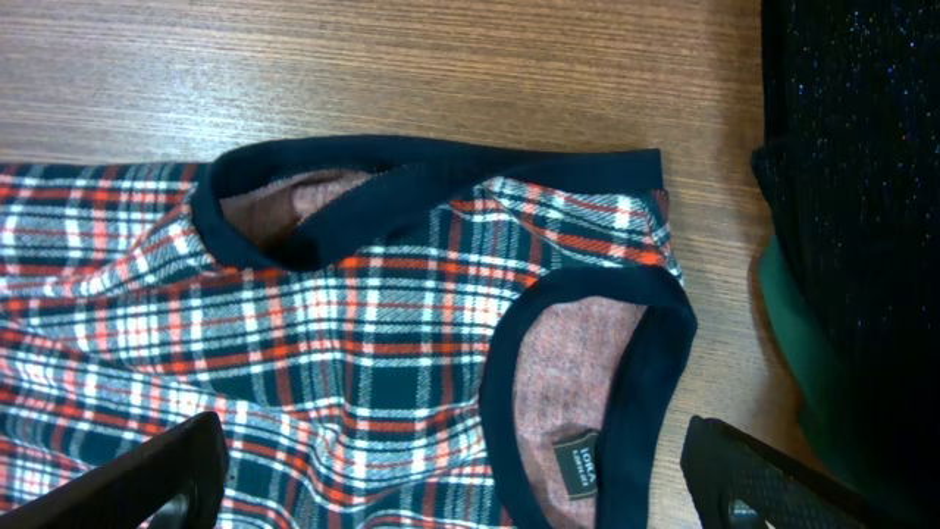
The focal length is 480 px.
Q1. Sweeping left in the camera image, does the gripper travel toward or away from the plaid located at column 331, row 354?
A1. toward

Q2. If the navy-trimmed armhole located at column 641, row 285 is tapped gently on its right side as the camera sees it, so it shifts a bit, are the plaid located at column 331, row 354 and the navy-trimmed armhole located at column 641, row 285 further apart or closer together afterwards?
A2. closer together

